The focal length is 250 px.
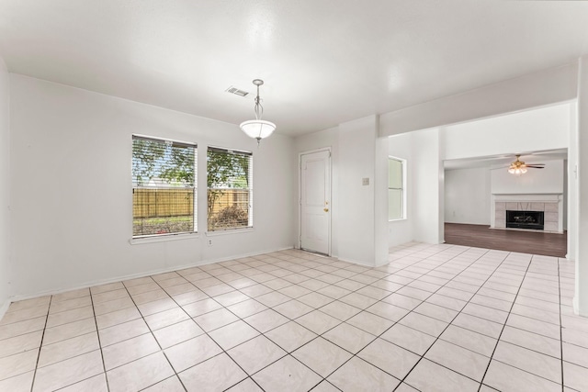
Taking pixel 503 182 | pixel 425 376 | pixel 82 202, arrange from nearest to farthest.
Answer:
pixel 425 376 → pixel 82 202 → pixel 503 182

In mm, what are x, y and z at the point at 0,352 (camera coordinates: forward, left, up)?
(2061, 2426, -1291)

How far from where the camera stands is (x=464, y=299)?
3.10 meters

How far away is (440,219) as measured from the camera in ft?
22.0

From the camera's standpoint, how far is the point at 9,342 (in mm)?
2195

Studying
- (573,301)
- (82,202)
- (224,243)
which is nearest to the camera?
(573,301)

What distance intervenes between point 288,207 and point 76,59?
440 cm

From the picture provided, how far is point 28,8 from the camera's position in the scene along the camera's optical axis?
198cm

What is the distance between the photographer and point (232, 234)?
5.06 m

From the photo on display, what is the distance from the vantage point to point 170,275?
404 centimetres

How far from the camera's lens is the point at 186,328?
8.04ft

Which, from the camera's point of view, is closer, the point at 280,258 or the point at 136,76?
the point at 136,76

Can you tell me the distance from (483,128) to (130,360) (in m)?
8.60

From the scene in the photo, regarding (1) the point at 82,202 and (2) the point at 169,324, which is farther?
(1) the point at 82,202

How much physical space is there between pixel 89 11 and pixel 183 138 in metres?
2.45

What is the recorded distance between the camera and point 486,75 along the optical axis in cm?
304

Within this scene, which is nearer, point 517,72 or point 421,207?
point 517,72

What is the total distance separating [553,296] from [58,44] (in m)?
6.32

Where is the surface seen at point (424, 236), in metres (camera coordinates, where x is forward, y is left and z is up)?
(6.88, -3.61, -1.12)

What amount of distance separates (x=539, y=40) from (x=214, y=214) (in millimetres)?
4950

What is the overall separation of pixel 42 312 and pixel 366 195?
4728mm

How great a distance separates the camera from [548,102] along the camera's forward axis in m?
2.95

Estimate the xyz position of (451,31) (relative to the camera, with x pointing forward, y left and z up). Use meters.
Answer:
(2.24, -1.41, 1.48)
